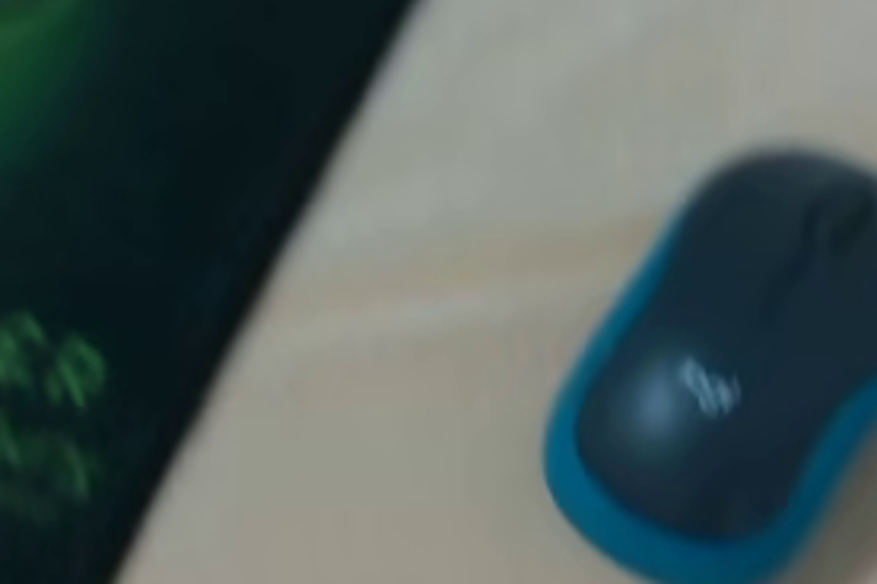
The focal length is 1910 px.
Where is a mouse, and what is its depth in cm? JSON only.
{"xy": [802, 293], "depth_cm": 35.9}
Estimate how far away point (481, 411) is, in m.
0.40
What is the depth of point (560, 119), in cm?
42.6
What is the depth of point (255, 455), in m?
0.40
